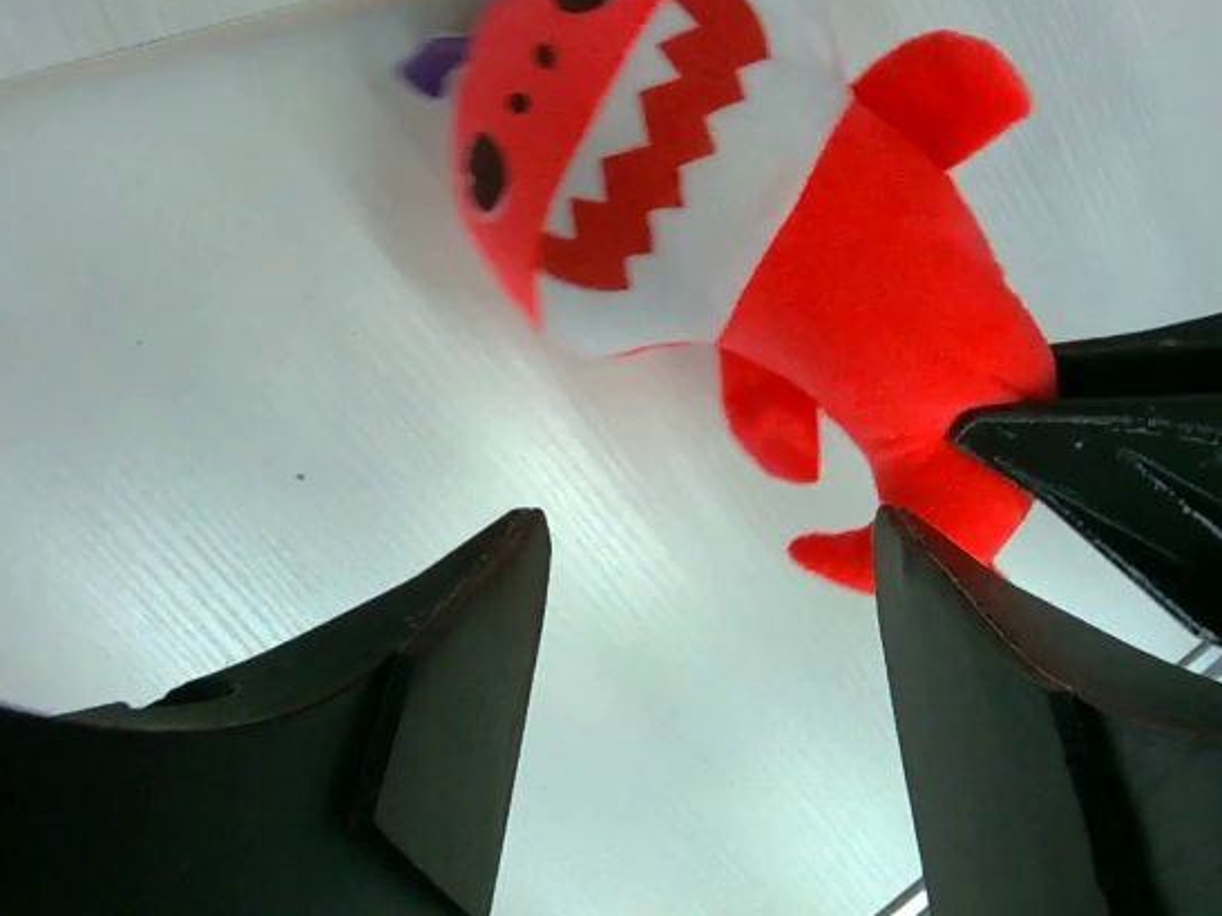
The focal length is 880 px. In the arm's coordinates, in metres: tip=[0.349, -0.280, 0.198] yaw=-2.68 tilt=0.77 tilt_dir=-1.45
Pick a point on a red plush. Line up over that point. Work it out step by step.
Red plush: pixel (678, 173)
Where the gripper would land: (565, 401)
Offset right in the image ~ 0.013 m
Offset up in the image ~ 0.066 m
Image right, in the arm's axes = (cos(yaw), sin(yaw)) = (cos(-2.68), sin(-2.68)) = (-0.895, -0.445)
Image up, in the arm's axes = (-sin(yaw), cos(yaw)) = (0.445, -0.895)
Move = offset right * image right + offset up * image up = 0.013 * (-0.895, -0.445) + 0.066 * (0.445, -0.895) = (0.018, -0.065) m
Target = tip + move = (0.349, -0.280) + (0.018, -0.065) = (0.367, -0.345) m
Length of the move = sqrt(0.018**2 + (-0.065)**2) = 0.067 m
Lined up already (within 0.02 m)? 0.067 >= 0.02, so no
